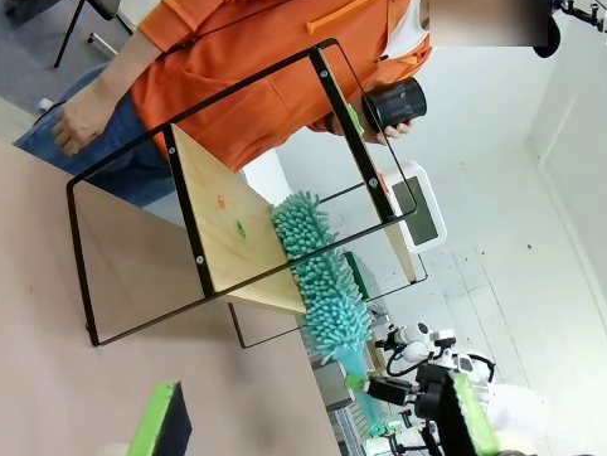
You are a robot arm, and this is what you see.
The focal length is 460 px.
The spot at pixel x=227, y=311 is how far from the camera in inches? Roughly is fine. Leave out the unit.
32
Is the spot at pixel x=208, y=370 more remote from the camera than the spot at pixel x=563, y=355?
no
From the camera's point of view, which is nearer: the spot at pixel x=504, y=136 or the spot at pixel x=72, y=224?
spot at pixel x=72, y=224
Which is closer: the spot at pixel x=266, y=5, the spot at pixel x=528, y=268?
spot at pixel x=266, y=5
